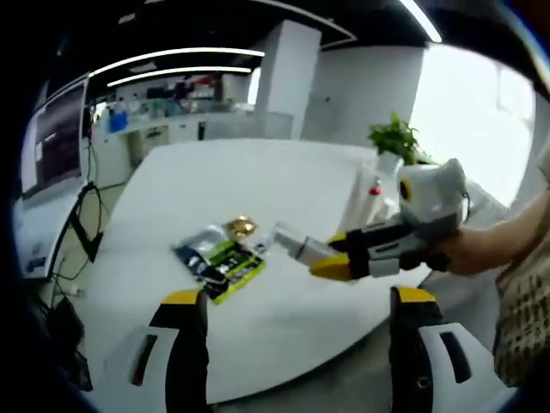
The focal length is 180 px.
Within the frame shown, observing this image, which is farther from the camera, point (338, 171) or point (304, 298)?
point (338, 171)

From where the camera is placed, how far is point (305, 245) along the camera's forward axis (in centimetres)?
20.4

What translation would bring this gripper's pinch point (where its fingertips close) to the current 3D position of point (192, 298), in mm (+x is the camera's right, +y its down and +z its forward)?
(-53, -3, -42)

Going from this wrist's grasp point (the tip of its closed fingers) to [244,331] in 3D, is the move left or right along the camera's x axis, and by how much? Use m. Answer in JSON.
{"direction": "left", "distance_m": 0.063}

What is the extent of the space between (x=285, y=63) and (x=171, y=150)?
7.640 ft

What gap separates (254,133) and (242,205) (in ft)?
5.443

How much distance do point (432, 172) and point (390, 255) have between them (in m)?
0.090

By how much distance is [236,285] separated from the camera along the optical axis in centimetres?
26.3

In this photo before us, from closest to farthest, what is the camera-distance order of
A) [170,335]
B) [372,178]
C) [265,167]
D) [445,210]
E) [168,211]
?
[445,210] → [170,335] → [372,178] → [168,211] → [265,167]

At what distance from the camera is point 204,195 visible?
0.463 metres

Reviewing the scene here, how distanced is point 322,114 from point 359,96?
87.2 centimetres

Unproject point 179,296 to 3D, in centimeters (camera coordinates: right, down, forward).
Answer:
(-6.4, 4.7, 8.0)

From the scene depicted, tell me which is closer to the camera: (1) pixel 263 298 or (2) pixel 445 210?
(2) pixel 445 210

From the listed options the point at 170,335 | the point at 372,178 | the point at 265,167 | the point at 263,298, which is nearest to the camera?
the point at 170,335

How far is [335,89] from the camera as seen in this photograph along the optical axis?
2641mm

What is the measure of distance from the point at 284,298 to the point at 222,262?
0.408 ft

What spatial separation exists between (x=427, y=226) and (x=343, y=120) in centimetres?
309.6

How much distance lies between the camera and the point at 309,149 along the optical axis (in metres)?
1.105

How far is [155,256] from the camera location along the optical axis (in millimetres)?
265

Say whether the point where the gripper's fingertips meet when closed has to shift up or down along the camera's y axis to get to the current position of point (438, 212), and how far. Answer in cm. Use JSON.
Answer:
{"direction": "up", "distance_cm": 5.0}

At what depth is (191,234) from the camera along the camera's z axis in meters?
0.335

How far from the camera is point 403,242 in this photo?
159 mm

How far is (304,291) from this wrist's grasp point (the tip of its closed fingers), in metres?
0.175

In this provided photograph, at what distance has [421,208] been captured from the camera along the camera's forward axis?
142 millimetres

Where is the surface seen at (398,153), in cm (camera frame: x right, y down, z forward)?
(61.0, -33.6, 88.5)

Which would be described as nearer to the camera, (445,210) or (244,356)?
(445,210)

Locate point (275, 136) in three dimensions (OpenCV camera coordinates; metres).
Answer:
(-0.194, -0.870, 1.973)
